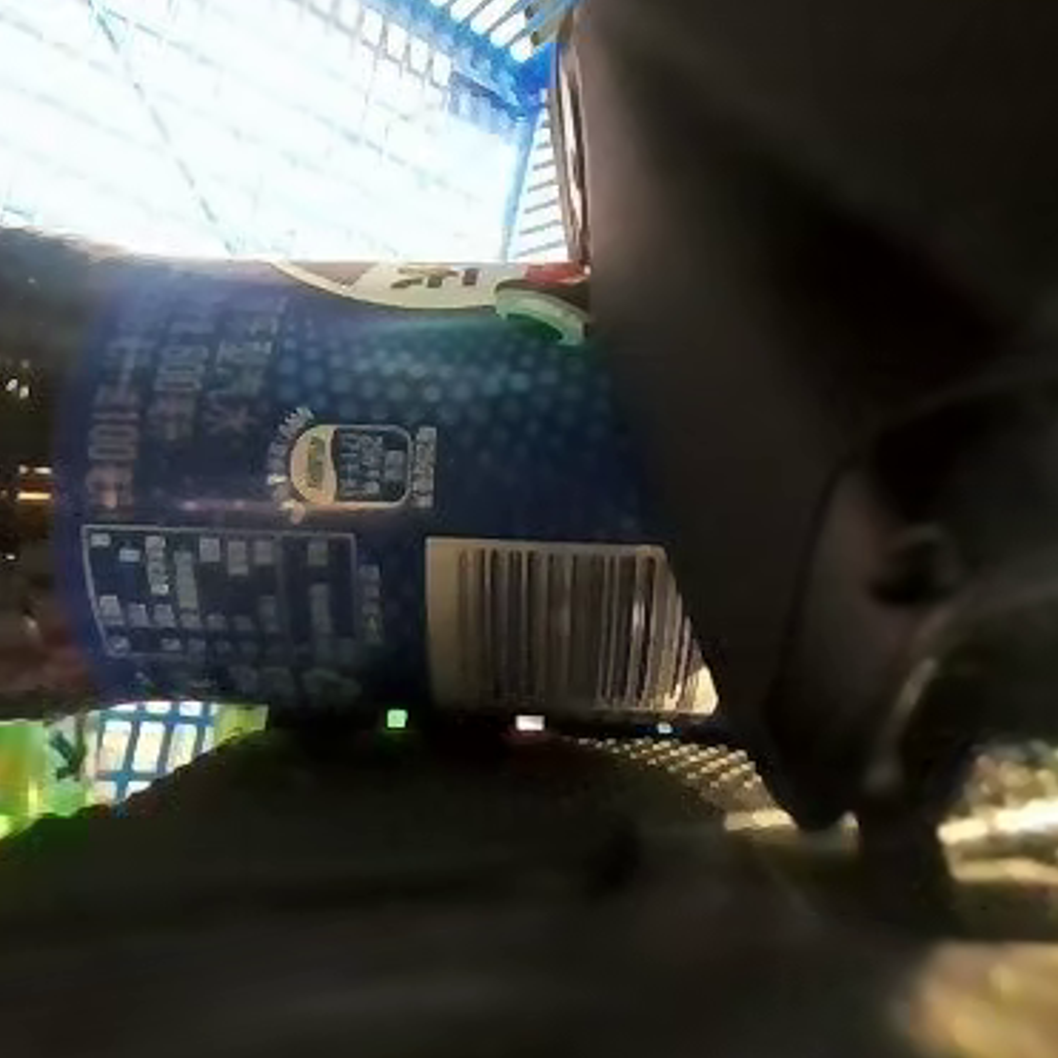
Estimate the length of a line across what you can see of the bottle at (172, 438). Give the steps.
True span: about 3.8 cm
Opposite edges: (172, 260), (172, 694)
Span in pixels = 694 - 260 = 434 px
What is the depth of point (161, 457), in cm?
6.7
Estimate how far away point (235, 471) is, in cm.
6.7
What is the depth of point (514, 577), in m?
0.07
